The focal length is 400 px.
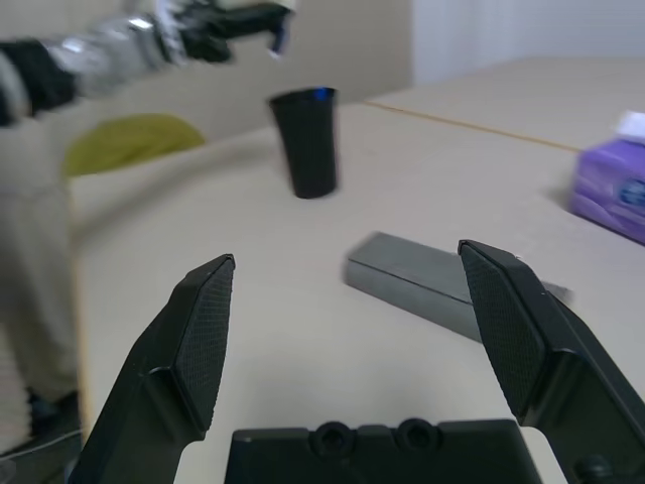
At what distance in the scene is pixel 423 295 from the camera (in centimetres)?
28.2

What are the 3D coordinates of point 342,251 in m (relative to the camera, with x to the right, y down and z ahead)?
(0.023, 0.009, 0.383)

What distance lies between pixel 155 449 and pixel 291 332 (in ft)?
0.722

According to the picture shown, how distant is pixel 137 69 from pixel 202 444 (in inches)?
14.30

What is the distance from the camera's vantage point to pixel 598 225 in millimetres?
361

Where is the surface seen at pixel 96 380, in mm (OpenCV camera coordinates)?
(-160, 100, 282)

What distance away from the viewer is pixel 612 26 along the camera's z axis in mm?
1079

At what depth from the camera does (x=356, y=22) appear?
1.328 meters

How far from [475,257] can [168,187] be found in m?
0.551

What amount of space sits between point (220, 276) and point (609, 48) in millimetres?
1408

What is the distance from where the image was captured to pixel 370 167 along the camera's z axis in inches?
21.65

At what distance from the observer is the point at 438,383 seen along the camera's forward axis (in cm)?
24.1

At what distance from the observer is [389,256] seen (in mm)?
317

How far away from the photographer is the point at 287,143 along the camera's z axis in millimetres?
466

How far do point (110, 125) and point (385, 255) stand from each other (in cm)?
85.2

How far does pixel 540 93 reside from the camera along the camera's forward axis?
755 millimetres

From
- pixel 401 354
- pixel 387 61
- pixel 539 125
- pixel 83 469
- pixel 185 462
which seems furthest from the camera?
pixel 387 61

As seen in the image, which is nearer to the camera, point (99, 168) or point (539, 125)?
point (539, 125)

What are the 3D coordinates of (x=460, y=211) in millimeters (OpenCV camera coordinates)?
(150, -33, 417)

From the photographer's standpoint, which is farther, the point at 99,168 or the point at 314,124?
the point at 99,168

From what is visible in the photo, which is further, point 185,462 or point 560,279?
point 560,279

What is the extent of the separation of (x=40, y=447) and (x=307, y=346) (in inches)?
49.46

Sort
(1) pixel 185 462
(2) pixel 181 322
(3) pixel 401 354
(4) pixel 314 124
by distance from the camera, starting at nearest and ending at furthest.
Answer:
(2) pixel 181 322, (1) pixel 185 462, (3) pixel 401 354, (4) pixel 314 124
